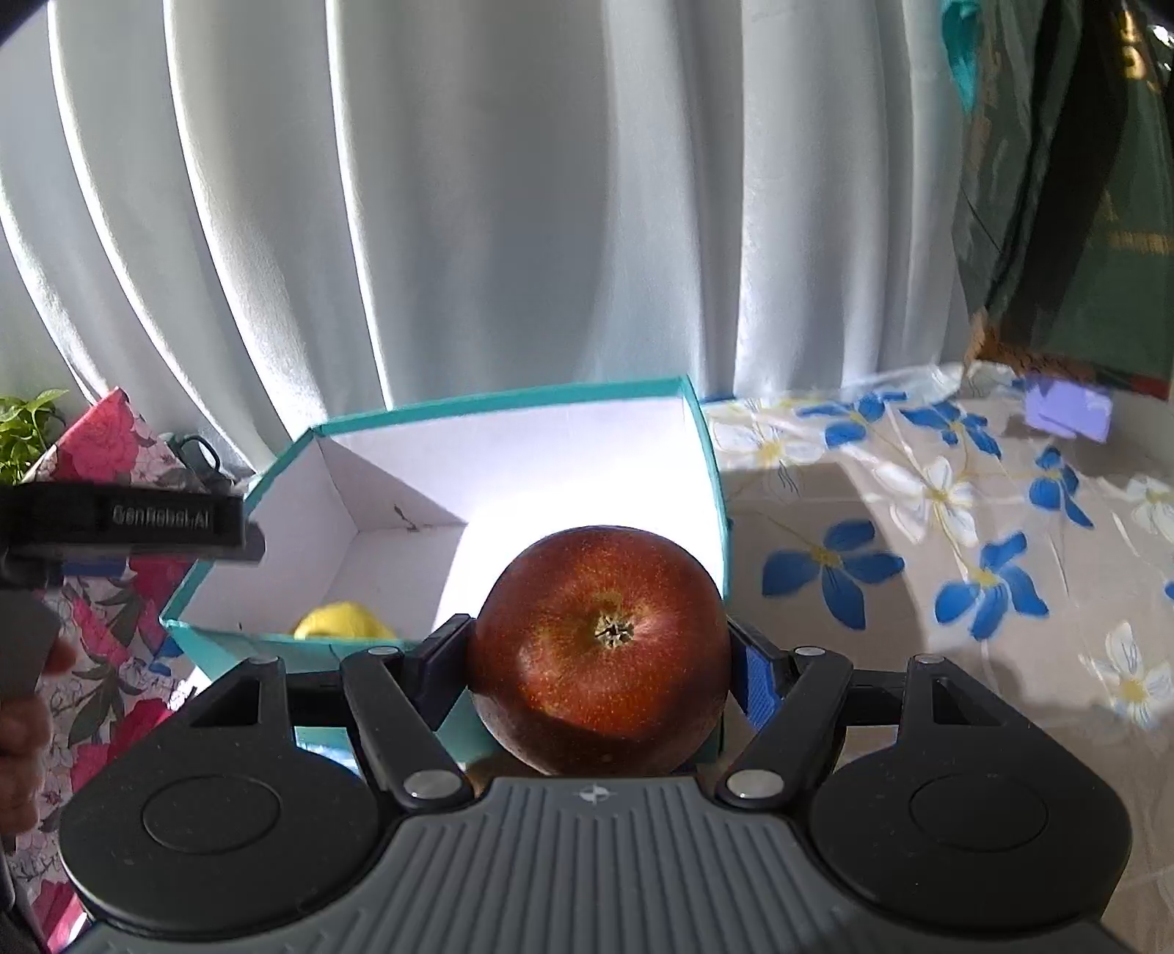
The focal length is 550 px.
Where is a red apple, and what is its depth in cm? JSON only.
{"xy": [596, 667], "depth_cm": 10.4}
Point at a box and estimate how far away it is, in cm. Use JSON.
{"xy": [401, 511], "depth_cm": 42.5}
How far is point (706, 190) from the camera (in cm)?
41.5
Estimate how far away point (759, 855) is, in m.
0.045
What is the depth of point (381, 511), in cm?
42.7
